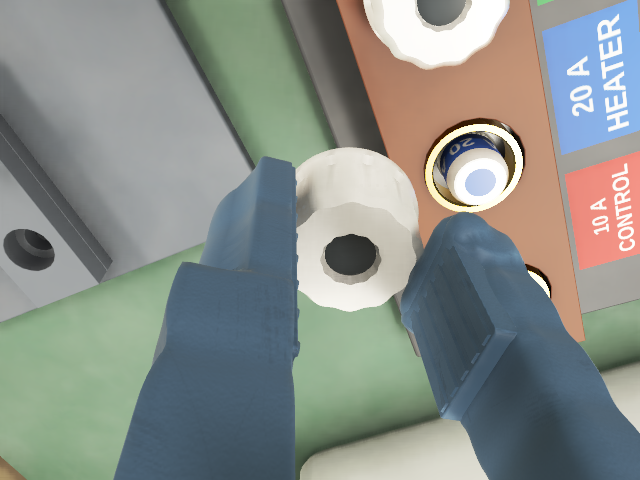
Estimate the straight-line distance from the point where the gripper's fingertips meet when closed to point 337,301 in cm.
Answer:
2.8

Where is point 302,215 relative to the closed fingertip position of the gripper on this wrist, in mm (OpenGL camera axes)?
(6, 0, 12)

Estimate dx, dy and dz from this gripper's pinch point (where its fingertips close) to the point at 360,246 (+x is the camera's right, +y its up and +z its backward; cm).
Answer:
(2.1, -0.8, 0.6)

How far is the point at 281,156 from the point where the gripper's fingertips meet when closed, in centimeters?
12.5

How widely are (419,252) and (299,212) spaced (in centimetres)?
3.3

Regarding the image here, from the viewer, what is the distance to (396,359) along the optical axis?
0.34m

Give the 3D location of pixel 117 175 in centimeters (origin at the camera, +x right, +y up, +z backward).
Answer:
(-9.7, 3.1, -26.5)

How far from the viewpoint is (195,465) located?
0.06 metres

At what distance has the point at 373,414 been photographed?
0.36 meters

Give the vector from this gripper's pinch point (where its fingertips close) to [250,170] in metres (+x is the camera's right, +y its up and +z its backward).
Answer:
(-0.023, 0.027, -0.113)

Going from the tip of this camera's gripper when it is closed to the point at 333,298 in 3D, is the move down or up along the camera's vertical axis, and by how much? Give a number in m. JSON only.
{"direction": "down", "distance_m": 0.022}

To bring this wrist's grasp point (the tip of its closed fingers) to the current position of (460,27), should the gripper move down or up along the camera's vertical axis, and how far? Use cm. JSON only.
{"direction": "up", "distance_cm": 5.3}

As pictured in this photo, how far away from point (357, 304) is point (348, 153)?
0.136 feet

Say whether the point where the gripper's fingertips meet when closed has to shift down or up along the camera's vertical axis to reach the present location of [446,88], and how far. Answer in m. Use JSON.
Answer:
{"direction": "up", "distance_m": 0.046}

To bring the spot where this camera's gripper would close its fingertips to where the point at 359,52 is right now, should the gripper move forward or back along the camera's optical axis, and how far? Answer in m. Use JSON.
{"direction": "forward", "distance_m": 0.035}

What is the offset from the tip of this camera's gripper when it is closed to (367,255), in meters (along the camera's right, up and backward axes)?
(0.022, -0.011, 0.005)

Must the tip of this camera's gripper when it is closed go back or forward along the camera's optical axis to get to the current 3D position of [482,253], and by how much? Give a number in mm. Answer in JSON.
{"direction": "back", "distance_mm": 18}

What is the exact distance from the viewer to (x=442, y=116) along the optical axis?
0.20 metres

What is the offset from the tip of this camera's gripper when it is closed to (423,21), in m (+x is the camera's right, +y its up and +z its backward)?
(0.039, 0.055, -0.005)

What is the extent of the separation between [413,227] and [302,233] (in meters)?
0.03
